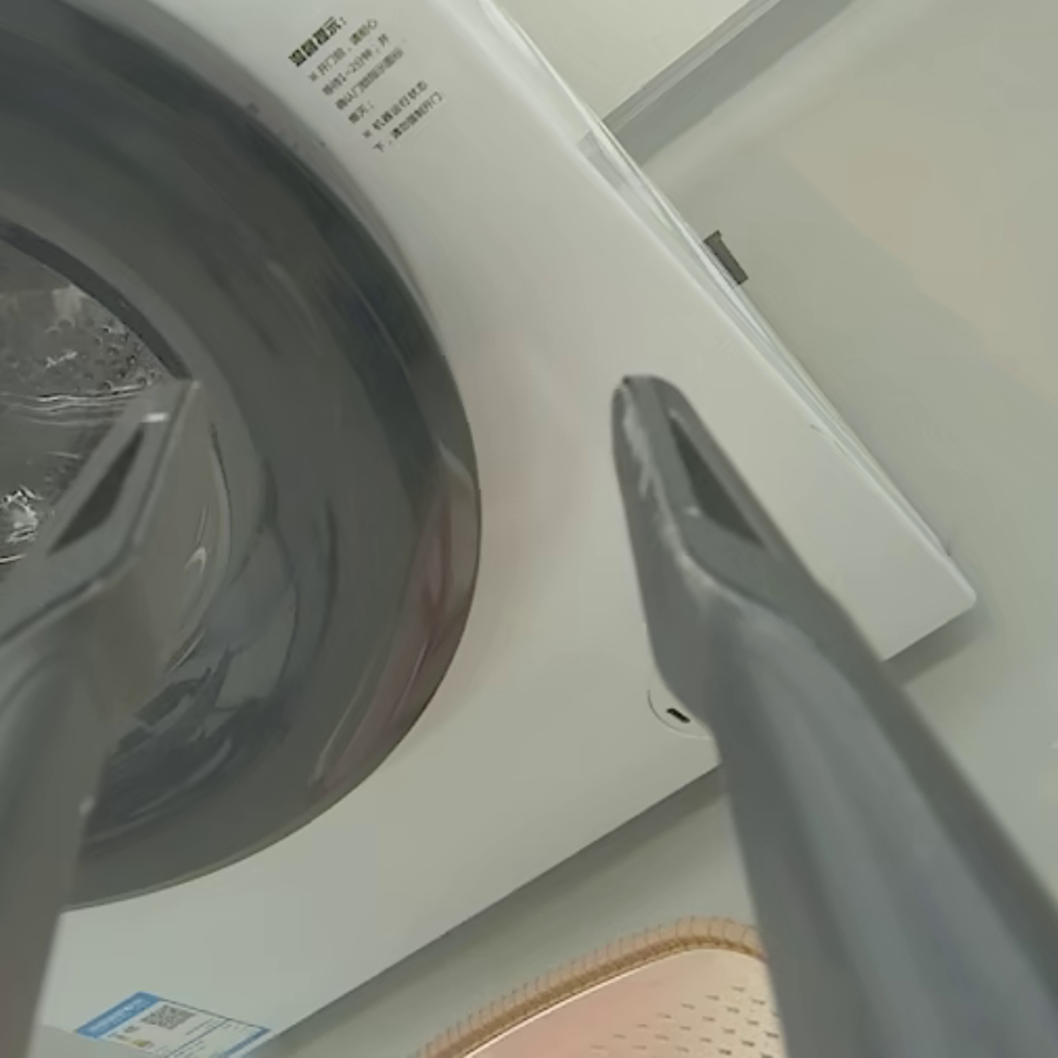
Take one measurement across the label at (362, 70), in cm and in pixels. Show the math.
Real size ≈ 4.7 cm
Endpoints: (320, 25), (414, 126)
Size in pixels = √((414 - 320)² + (126 - 25)²) = 138 px
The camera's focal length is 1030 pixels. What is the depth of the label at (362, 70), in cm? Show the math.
Distance = focal length · real size / size in pixels = 1030 · 4.7 / 138 = 35.1 cm
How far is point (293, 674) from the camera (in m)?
0.468
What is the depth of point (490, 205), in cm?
39.1
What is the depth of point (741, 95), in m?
1.121
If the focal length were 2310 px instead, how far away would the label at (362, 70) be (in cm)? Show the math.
Distance = focal length · real size / size in pixels = 2310 · 4.7 / 138 = 78.7 cm
